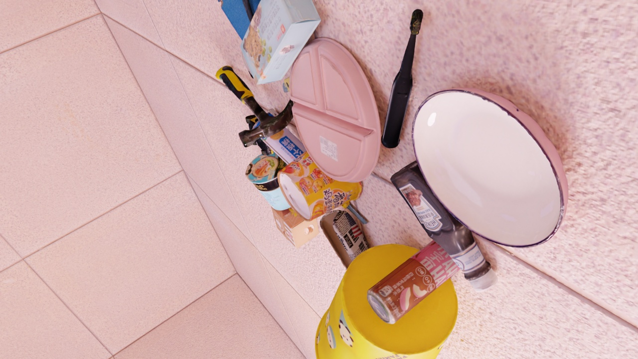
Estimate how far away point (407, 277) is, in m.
0.64
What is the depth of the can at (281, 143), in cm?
94.1
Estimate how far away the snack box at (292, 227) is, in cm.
117.7
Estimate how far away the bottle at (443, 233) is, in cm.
62.3
